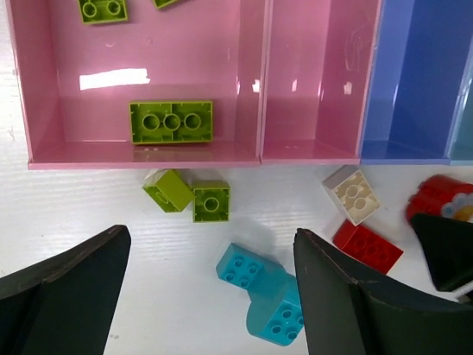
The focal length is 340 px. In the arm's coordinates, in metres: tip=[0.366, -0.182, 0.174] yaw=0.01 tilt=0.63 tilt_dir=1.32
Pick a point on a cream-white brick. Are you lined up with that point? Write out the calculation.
Cream-white brick: at (352, 193)
Going straight down, the gripper lands at: (182, 167)
Error right in the picture ≈ 0.154 m
Error up in the picture ≈ -0.026 m
Picture right, in the arm's axes = (cos(yaw), sin(yaw)) = (cos(0.01), sin(0.01)) = (1.000, 0.010)
Picture up, in the arm's axes = (-sin(yaw), cos(yaw)) = (-0.010, 1.000)
Move = error right × picture right + error up × picture up = 0.154 × (1.000, 0.010) + (-0.026) × (-0.010, 1.000) = (0.154, -0.024) m
Goal = tip + move = (0.366, -0.182) + (0.154, -0.024) = (0.520, -0.206) m
Distance to move = √(0.154² + (-0.024)²) = 0.156 m
Lined up (within 0.02 m)? 0.156 ≥ 0.02, so no
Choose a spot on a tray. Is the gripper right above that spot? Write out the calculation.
Tray: at (143, 156)
Going straight down, the gripper lands at: (182, 167)
Error right in the picture ≈ -0.030 m
Error up in the picture ≈ 0.019 m
Picture right, in the arm's axes = (cos(yaw), sin(yaw)) = (cos(0.01), sin(0.01)) = (1.000, 0.010)
Picture up, in the arm's axes = (-sin(yaw), cos(yaw)) = (-0.010, 1.000)
Move = error right × picture right + error up × picture up = -0.030 × (1.000, 0.010) + 0.019 × (-0.010, 1.000) = (-0.030, 0.019) m
Goal = tip + move = (0.366, -0.182) + (-0.030, 0.019) = (0.336, -0.163) m
Distance to move = √((-0.030)² + 0.019²) = 0.036 m
Lined up (within 0.02 m)? 0.036 ≥ 0.02, so no
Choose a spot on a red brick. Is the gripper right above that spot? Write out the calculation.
Red brick: at (368, 245)
Going straight down, the gripper lands at: (182, 167)
Error right in the picture ≈ 0.178 m
Error up in the picture ≈ -0.080 m
Picture right, in the arm's axes = (cos(yaw), sin(yaw)) = (cos(0.01), sin(0.01)) = (1.000, 0.010)
Picture up, in the arm's axes = (-sin(yaw), cos(yaw)) = (-0.010, 1.000)
Move = error right × picture right + error up × picture up = 0.178 × (1.000, 0.010) + (-0.080) × (-0.010, 1.000) = (0.179, -0.078) m
Goal = tip + move = (0.366, -0.182) + (0.179, -0.078) = (0.545, -0.260) m
Distance to move = √(0.179² + (-0.078)²) = 0.195 m
Lined up (within 0.02 m)? 0.195 ≥ 0.02, so no
